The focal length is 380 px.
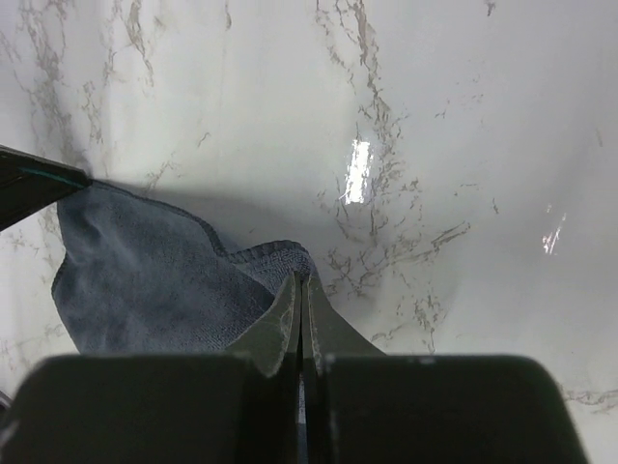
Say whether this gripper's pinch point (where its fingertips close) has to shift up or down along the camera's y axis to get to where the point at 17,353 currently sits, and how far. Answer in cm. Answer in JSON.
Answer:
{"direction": "down", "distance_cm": 11.7}

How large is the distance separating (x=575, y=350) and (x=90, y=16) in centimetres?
33.2

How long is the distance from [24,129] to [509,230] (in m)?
0.369

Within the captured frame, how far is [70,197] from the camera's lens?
0.286 meters

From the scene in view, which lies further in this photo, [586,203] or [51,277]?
[51,277]

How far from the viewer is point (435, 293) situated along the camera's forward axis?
180 mm

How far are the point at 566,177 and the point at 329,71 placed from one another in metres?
0.111

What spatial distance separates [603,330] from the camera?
0.495 feet

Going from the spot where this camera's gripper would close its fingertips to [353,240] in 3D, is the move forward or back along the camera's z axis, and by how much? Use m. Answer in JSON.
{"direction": "forward", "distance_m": 0.045}

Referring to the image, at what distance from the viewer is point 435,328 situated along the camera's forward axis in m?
0.184

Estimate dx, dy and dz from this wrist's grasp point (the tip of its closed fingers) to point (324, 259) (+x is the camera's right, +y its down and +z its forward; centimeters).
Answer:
(1.1, -0.6, 5.6)

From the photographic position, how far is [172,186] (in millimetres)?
247

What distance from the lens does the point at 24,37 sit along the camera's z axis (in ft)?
0.932

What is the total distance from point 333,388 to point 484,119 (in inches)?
5.95

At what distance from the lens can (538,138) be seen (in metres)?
0.146

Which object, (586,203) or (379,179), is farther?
(379,179)

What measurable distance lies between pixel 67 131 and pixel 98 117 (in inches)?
1.62

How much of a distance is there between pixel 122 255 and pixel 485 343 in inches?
9.40

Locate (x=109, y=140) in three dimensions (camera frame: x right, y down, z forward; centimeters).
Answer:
(-14.0, -6.5, 26.6)

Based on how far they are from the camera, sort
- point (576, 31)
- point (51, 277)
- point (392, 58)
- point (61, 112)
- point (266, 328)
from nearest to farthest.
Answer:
1. point (266, 328)
2. point (576, 31)
3. point (392, 58)
4. point (61, 112)
5. point (51, 277)

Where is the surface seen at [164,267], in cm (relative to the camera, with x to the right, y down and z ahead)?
(-9.4, 2.3, 24.8)

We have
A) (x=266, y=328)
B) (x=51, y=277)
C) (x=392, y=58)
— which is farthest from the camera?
(x=51, y=277)

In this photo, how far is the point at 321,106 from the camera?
185mm

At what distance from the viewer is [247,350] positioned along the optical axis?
8.0 cm

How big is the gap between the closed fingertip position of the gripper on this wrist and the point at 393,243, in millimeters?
58

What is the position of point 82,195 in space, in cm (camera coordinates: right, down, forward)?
(-17.0, -2.8, 28.3)

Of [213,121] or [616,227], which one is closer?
[616,227]
